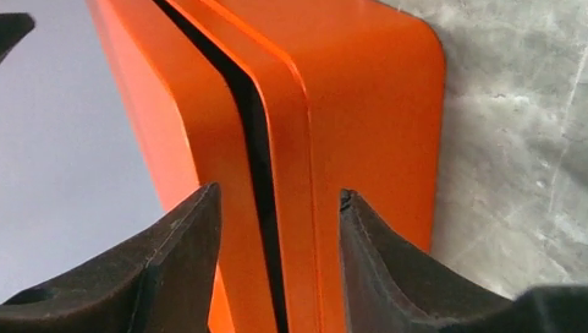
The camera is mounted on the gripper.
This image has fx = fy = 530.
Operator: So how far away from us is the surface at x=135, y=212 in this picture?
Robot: 79.9 cm
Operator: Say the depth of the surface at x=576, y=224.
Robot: 14.1 cm
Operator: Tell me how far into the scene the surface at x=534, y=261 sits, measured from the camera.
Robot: 16.0 cm
